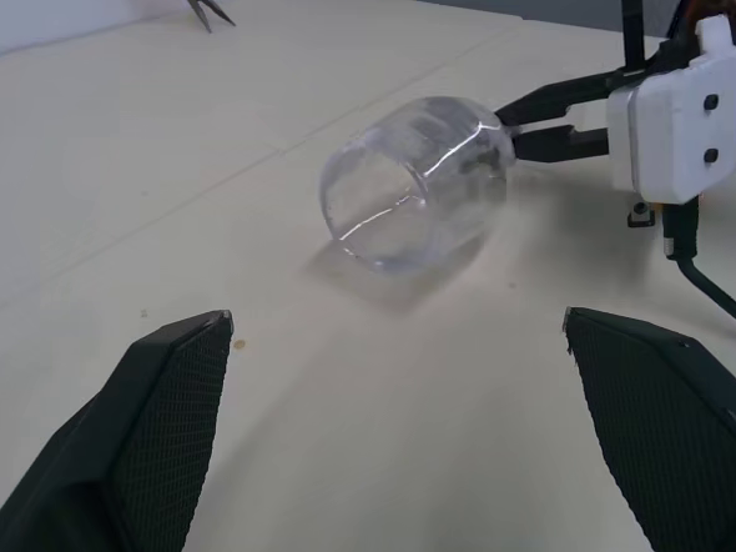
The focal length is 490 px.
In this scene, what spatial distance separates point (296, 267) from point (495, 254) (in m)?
0.108

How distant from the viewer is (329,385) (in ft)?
0.670

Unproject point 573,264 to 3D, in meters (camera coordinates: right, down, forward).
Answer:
(0.109, -0.006, 0.263)

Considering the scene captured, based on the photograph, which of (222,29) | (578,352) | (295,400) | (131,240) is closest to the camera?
(578,352)

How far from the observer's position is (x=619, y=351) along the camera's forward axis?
8.5 cm

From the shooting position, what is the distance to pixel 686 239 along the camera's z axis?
0.658 ft

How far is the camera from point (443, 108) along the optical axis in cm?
23.5

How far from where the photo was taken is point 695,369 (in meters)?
0.069

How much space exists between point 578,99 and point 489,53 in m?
0.330

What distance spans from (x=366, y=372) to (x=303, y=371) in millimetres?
27

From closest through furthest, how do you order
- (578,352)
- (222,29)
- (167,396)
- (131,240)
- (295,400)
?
1. (167,396)
2. (578,352)
3. (295,400)
4. (131,240)
5. (222,29)

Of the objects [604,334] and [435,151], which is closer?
[604,334]

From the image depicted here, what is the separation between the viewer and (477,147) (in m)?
0.226

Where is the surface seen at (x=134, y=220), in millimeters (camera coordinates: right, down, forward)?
(-141, -34, 293)

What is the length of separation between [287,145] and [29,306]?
0.201 meters

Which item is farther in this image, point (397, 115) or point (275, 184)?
point (275, 184)

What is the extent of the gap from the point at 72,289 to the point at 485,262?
0.706 feet

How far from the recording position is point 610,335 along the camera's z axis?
0.288 feet

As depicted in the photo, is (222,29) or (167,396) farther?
(222,29)

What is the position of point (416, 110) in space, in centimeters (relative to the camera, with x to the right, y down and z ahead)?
(2.3, -7.8, 23.3)

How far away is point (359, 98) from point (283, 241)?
8.35 inches

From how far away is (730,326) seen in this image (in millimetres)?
223

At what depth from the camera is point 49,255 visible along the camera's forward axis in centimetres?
26.8
